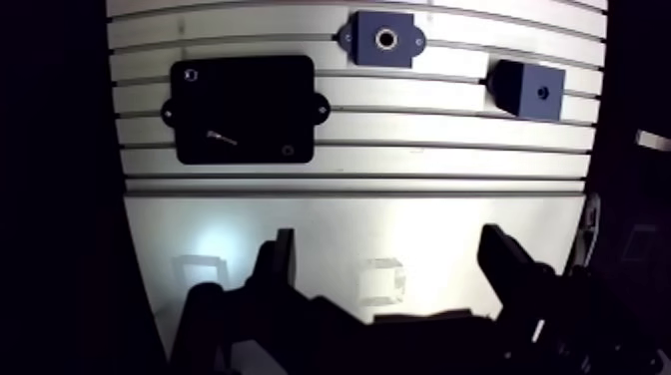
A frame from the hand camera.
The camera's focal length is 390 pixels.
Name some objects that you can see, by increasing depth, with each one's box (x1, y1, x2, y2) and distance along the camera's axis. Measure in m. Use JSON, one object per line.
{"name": "blue block with hole", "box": [487, 60, 565, 121], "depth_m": 0.447}
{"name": "blue block with hole", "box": [337, 11, 426, 68], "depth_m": 0.466}
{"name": "small metal screw", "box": [184, 69, 198, 82], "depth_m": 0.489}

